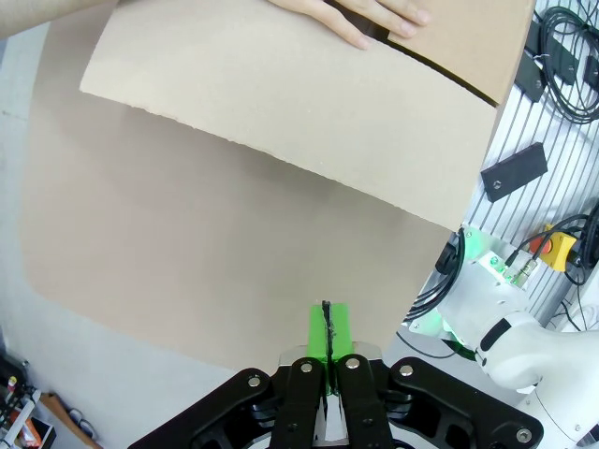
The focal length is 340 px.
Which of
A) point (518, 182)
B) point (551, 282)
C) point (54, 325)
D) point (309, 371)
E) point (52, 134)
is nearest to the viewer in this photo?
point (309, 371)

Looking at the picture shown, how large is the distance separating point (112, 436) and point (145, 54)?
8.539ft

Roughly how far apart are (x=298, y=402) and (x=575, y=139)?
0.75 metres

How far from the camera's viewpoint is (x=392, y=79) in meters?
0.24

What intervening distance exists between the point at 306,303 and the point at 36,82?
0.48 metres

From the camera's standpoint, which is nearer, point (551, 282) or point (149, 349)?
point (551, 282)

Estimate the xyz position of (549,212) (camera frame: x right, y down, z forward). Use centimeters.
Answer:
(53.4, -3.0, 57.0)

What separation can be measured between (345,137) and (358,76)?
0.05 metres

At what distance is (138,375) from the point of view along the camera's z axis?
5.228 feet

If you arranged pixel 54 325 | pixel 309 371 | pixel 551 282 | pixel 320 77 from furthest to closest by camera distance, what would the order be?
pixel 54 325, pixel 551 282, pixel 320 77, pixel 309 371

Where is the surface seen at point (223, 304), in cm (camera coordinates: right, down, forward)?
(-9.8, 10.6, 44.7)

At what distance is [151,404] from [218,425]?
205.2 centimetres

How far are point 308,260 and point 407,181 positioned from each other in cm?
19.8

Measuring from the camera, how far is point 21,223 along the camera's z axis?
39.7 centimetres

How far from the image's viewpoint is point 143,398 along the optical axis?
166.4 centimetres

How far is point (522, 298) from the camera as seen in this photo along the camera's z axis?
50.4 cm

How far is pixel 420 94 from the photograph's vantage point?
250mm

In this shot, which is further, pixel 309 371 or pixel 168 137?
pixel 168 137

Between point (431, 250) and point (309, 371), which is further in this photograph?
point (431, 250)

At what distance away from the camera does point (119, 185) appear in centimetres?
38.4

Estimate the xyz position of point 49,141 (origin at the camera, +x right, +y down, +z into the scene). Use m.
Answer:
(-0.328, -0.113, 0.358)

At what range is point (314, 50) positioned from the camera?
23.6 centimetres

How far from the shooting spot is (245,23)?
227mm
